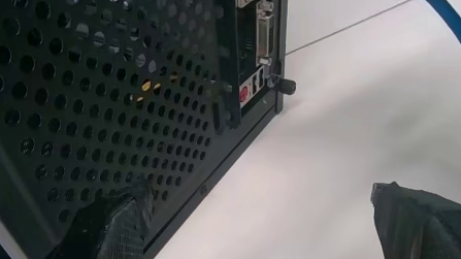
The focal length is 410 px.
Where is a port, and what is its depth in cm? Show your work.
Location: (265, 28)
Edge pixels: (265, 0), (265, 63)
Apparent size = 63 - 0 = 63 px
Real size ≈ 3.5 cm
Depth = focal length × real size / apparent size = 410 × 3.5 / 63 = 22.8 cm
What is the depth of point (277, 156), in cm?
25.3
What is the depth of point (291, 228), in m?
0.212
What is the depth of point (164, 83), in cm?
16.7
